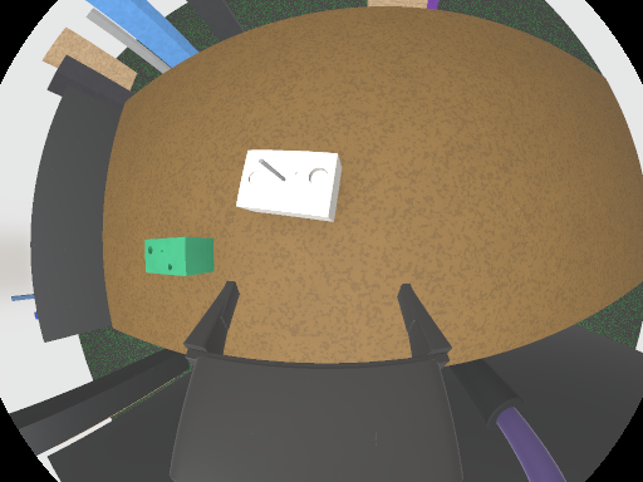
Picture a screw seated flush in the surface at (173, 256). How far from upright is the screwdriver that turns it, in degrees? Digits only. 0
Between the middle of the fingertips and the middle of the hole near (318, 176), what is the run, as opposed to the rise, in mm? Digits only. 116
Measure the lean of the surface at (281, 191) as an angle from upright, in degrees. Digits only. 90
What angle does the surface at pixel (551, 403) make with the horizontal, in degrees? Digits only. 90
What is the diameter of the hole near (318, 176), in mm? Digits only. 25
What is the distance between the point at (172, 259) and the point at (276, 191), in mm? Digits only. 196
